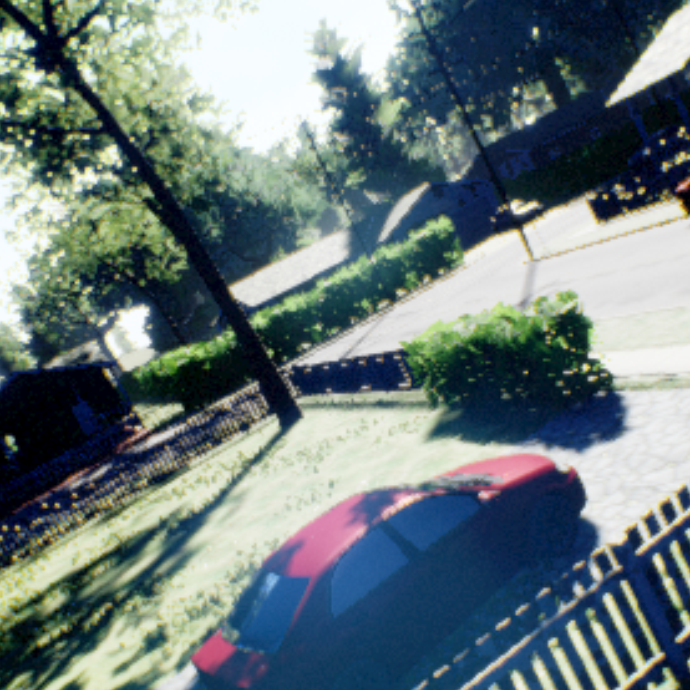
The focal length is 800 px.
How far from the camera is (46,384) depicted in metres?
47.8

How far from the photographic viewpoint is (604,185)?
53.3 metres

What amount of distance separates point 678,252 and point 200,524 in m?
14.6

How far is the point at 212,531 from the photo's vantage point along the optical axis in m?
17.7

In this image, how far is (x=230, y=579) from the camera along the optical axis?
545 inches

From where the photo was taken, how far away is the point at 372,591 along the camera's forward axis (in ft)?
25.8

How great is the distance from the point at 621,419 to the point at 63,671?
10.3 m

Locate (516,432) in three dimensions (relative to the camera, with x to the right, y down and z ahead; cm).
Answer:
(303, 156, 1409)

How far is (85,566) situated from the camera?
66.7ft

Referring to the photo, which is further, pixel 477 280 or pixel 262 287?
pixel 262 287

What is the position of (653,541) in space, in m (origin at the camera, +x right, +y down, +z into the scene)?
(2.44, 1.56, 6.28)

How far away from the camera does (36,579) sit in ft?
72.7

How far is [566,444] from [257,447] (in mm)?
14082

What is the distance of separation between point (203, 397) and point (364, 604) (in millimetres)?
37515

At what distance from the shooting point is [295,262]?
216 feet

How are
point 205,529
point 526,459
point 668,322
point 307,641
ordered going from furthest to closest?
point 205,529
point 668,322
point 526,459
point 307,641

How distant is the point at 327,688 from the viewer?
7359 mm

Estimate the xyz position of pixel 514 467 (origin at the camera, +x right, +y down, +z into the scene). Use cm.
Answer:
(201, 146, 944)

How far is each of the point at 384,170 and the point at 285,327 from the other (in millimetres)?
37744

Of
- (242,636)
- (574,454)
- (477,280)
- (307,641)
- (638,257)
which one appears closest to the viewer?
(307,641)

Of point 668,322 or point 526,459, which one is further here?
point 668,322

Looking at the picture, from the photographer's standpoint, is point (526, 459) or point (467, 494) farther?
point (526, 459)

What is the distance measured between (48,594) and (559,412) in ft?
43.2
